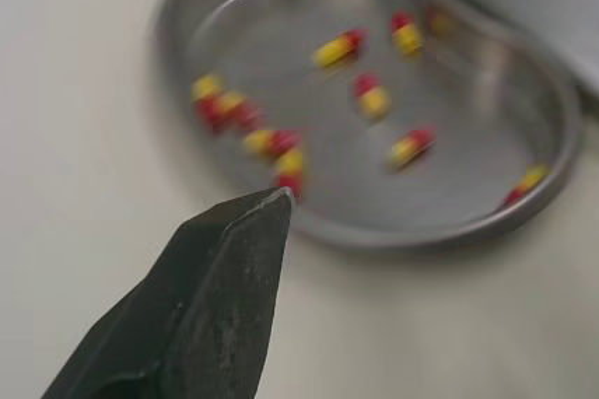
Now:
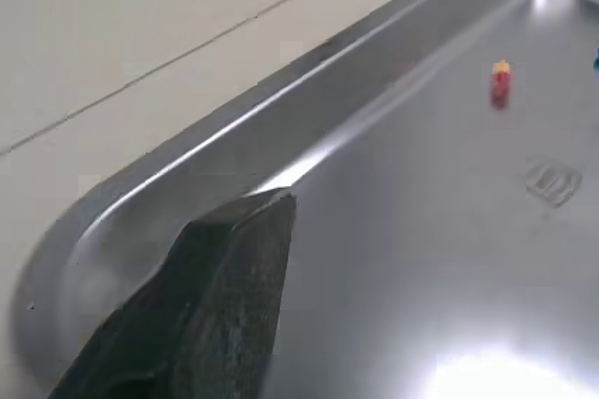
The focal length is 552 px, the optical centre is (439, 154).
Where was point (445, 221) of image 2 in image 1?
out of view
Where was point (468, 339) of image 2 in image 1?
out of view
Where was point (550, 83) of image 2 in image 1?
out of view
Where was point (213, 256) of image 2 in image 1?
on the gripper
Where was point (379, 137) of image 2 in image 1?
out of view
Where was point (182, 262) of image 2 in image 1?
on the gripper
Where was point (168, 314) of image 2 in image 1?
on the gripper
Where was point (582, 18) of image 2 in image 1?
out of view
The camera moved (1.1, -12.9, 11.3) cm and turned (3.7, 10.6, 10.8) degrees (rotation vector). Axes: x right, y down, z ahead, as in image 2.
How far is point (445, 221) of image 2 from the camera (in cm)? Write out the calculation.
Match in image 1: out of view, so can't triangulate
Depth ~ 19.0 cm
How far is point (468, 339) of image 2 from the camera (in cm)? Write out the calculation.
Match in image 1: out of view, so can't triangulate
Depth ~ 16.1 cm
